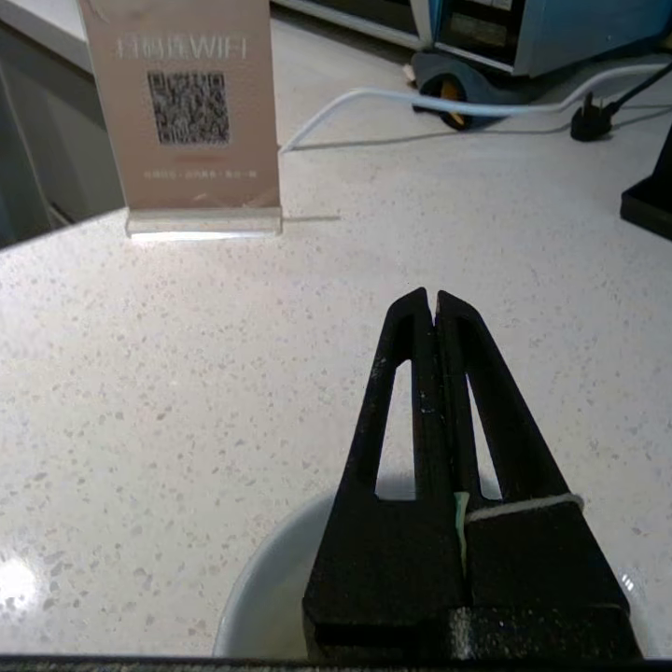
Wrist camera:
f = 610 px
The breadth of the QR code at (186, 91) is about 43 mm.
The distance between the camera and the QR code at (186, 91) comes out to 355 mm.
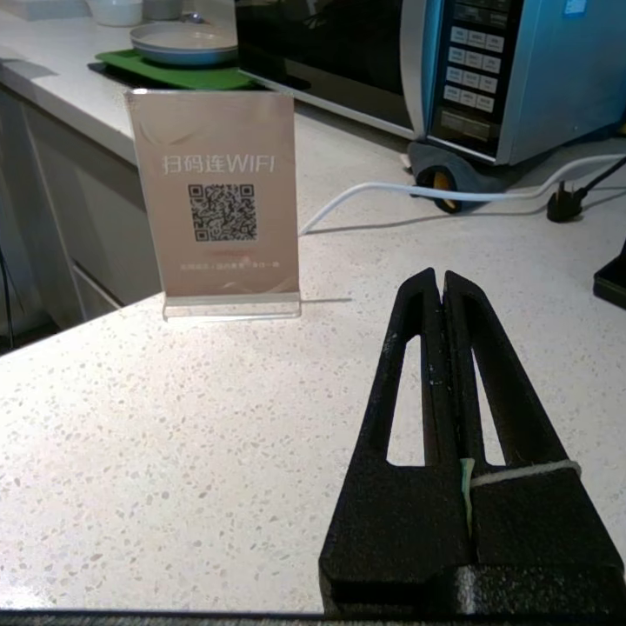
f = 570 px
The distance between the camera and the QR code at (222, 203) comes out to 386 mm.
